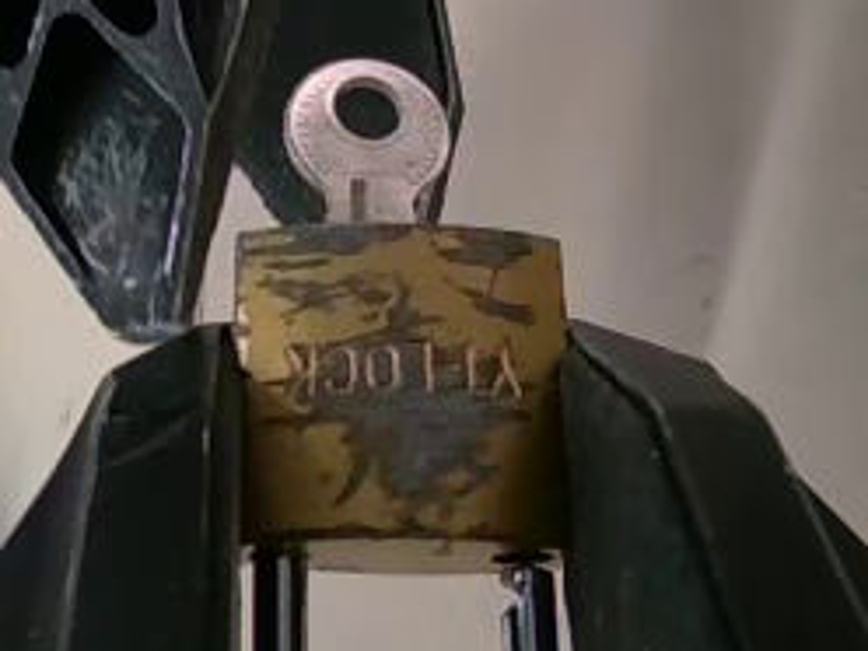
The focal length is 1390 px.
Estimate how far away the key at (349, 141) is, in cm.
11.0
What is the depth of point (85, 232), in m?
0.103
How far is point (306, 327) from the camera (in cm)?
9.4
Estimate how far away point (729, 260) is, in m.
0.191
